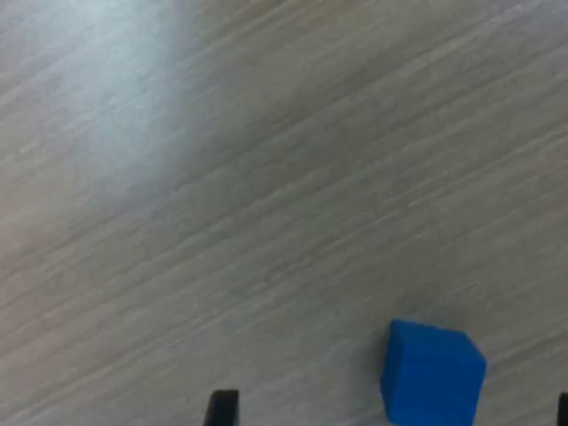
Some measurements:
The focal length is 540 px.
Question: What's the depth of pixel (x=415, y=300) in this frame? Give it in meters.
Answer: 0.189 meters

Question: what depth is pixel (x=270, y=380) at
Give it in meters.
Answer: 0.196 meters

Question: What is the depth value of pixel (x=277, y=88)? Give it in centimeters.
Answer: 18.4 centimeters

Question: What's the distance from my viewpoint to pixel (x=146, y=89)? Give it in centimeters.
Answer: 18.7 centimeters

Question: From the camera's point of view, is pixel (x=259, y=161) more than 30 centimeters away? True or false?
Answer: false

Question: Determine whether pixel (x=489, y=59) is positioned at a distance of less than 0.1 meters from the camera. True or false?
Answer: false

